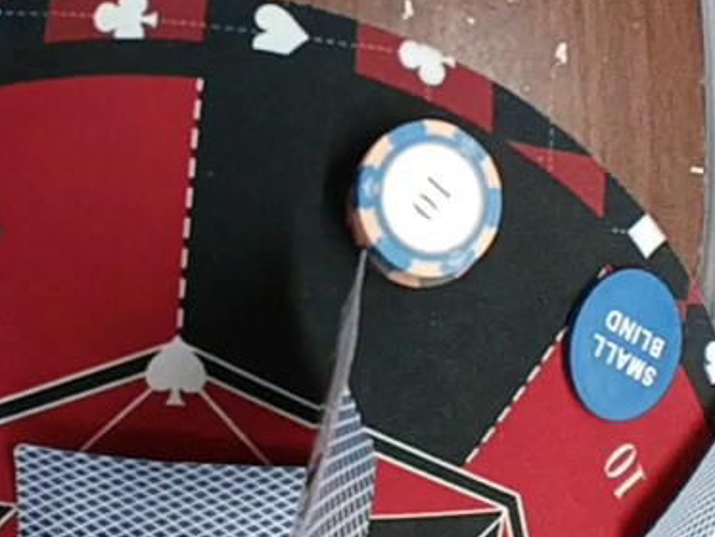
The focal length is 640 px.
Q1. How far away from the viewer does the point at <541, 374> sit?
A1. Maybe 7.5 in.

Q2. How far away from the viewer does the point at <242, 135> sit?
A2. Maybe 6.4 in.

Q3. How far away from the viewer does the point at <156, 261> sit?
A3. Maybe 6.2 in.

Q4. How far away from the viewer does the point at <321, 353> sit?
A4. Maybe 6.7 in.

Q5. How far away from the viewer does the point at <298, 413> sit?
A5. Maybe 6.6 in.

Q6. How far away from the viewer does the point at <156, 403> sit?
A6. Maybe 6.2 in.

